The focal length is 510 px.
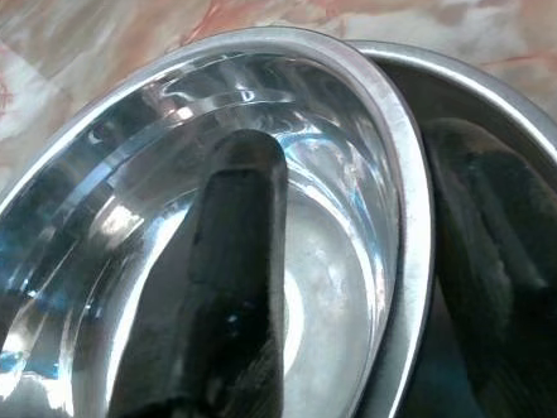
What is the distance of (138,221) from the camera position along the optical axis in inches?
7.19

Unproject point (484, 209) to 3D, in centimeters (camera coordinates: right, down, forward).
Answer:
(2.8, 0.0, 6.9)

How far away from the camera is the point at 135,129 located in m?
0.170

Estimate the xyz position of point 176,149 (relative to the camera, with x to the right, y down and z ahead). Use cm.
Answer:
(-3.4, -2.0, 17.2)

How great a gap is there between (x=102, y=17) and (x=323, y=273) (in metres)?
0.311

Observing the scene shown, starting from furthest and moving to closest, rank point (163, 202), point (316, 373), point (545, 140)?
point (163, 202)
point (316, 373)
point (545, 140)

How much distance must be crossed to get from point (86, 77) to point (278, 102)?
0.225 metres

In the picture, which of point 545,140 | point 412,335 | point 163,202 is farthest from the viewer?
point 163,202

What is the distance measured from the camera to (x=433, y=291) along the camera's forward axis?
0.242 feet

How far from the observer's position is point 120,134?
0.561ft

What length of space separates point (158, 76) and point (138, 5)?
0.739 feet

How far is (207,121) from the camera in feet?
0.534

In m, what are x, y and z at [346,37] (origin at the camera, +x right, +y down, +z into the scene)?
(0.029, -0.074, 0.214)

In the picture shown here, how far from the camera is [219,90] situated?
152 millimetres

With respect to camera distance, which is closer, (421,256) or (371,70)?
(421,256)

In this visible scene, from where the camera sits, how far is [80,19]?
1.295 ft

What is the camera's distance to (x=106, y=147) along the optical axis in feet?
0.567

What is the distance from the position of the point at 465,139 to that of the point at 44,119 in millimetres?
300

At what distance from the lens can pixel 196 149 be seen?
170mm

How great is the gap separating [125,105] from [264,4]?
0.425 ft

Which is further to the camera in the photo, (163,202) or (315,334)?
(163,202)
